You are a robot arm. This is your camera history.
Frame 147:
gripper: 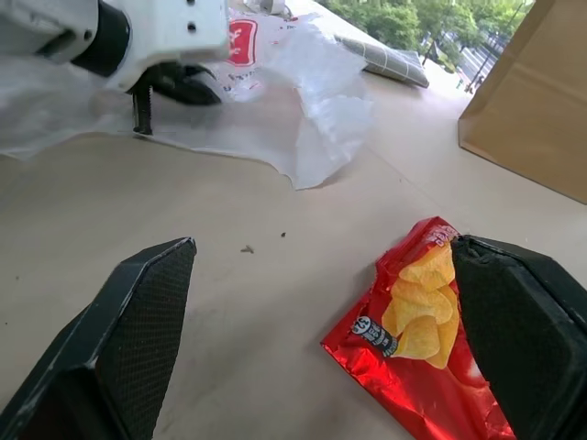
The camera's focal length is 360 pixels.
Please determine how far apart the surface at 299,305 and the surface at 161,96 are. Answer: 20.1 centimeters
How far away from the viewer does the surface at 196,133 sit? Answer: 26.2 centimeters
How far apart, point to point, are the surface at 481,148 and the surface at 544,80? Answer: 8.6 centimeters
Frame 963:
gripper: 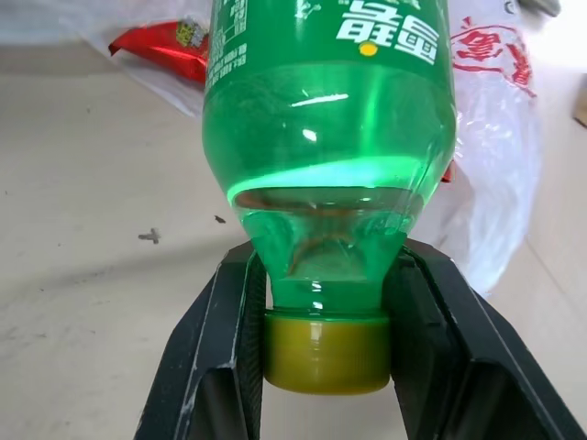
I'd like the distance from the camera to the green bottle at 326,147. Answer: 6.4 centimeters
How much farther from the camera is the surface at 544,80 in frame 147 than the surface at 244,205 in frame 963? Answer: 28.0 centimeters
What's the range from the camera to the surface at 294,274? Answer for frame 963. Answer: 7.1 centimeters
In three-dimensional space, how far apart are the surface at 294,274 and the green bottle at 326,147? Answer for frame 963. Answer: 2.5 centimeters
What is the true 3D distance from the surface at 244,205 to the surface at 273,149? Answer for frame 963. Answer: 1.4 centimeters
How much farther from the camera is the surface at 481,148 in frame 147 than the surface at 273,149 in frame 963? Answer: 34.2 centimeters
